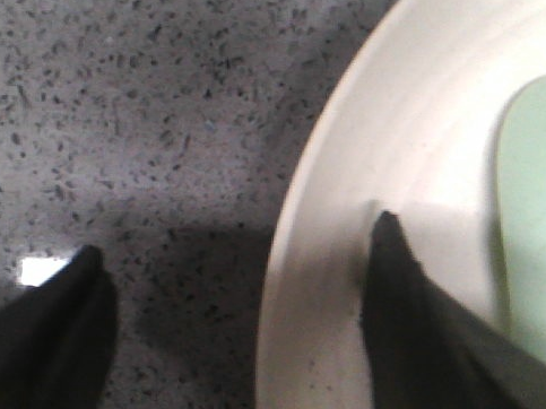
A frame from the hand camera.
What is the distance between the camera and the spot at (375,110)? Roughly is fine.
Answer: 12 centimetres.
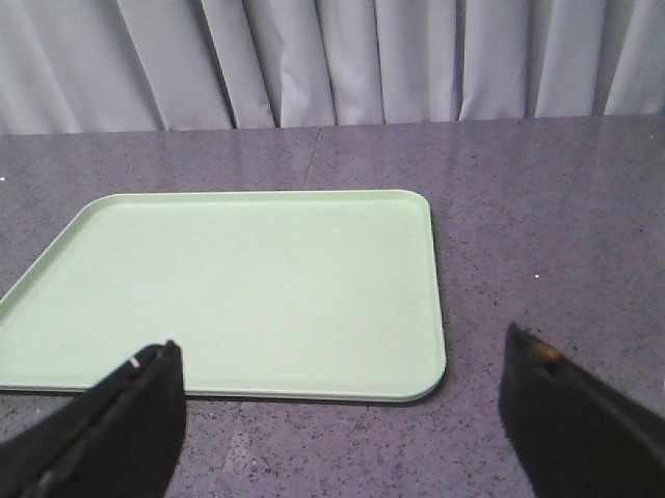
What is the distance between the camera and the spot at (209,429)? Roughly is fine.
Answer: 34 centimetres.
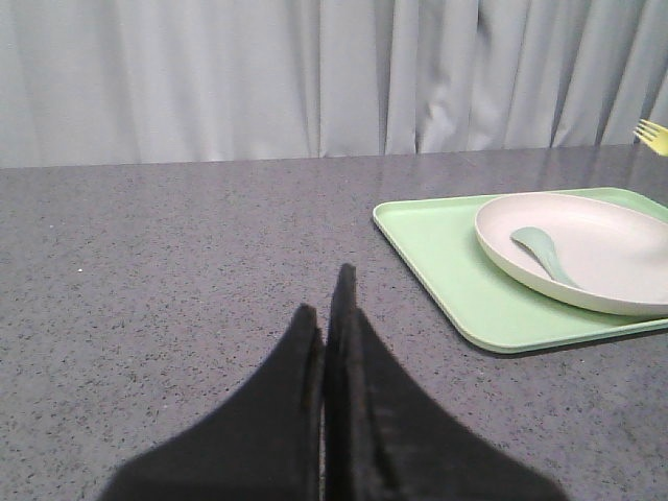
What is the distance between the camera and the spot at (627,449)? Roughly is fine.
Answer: 33 centimetres.
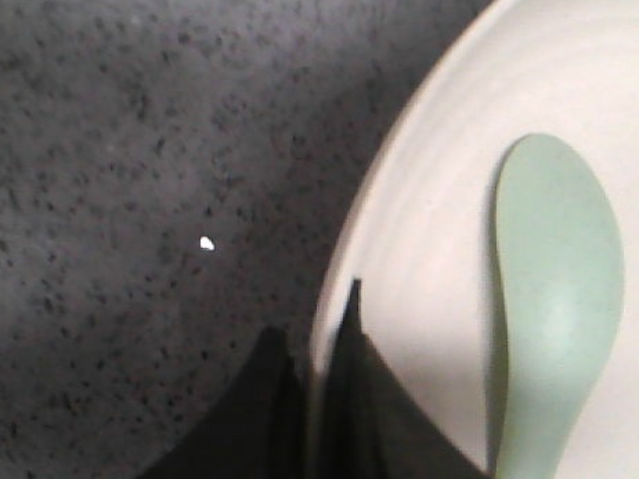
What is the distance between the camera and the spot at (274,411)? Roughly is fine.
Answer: 9 centimetres.
